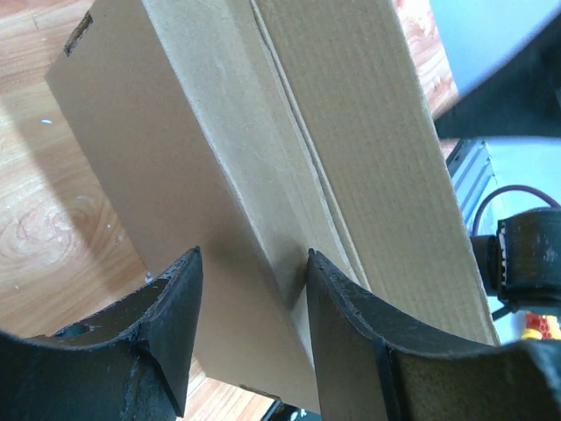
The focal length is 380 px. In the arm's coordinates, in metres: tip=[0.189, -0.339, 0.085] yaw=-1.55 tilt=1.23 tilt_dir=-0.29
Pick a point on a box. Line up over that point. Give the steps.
Box: pixel (244, 107)
Spot straight below the gripper: (254, 258)
Error right in the picture ≈ -0.023 m
Error up in the picture ≈ 0.048 m
Picture right, in the arm's axes = (cos(yaw), sin(yaw)) = (cos(-1.55), sin(-1.55)) = (0.021, -1.000)
Picture up, in the arm's axes = (-sin(yaw), cos(yaw)) = (1.000, 0.021)
Move = error right × picture right + error up × picture up = -0.023 × (0.021, -1.000) + 0.048 × (1.000, 0.021) = (0.048, 0.024) m
Goal = tip + move = (0.189, -0.339) + (0.048, 0.024) = (0.237, -0.315) m
Distance to move = √(0.048² + 0.024²) = 0.054 m
Lined up before the move (within 0.02 m)? 0.054 ≥ 0.02, so no
